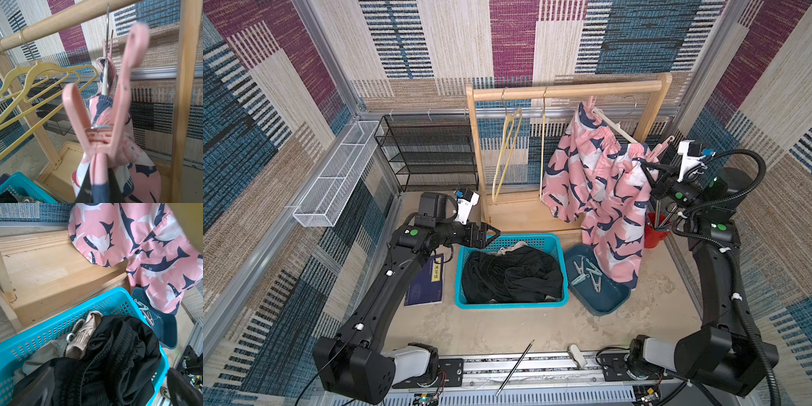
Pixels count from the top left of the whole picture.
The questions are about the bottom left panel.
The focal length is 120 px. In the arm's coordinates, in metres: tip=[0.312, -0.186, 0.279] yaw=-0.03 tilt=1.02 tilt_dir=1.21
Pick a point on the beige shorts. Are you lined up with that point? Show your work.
Beige shorts: at (82, 337)
Spot straight below the gripper: (64, 361)
Offset right in the image ≈ 0.015 m
Offset up in the image ≈ 0.043 m
Image right, in the arm's axes = (cos(yaw), sin(yaw)) = (cos(-0.03), sin(-0.03)) = (1.000, -0.030)
Image up, in the arm's axes = (-sin(yaw), cos(yaw)) = (0.030, 1.000)
Move = offset right × image right + offset up × image up = 0.015 × (1.000, -0.030) + 0.043 × (0.030, 1.000) = (0.016, 0.043) m
Goal = tip + move = (0.312, -0.186) + (0.016, 0.043) = (0.328, -0.143) m
Length of the move = √(0.016² + 0.043²) = 0.046 m
Lined up (within 0.02 m)? 0.046 ≥ 0.02, so no
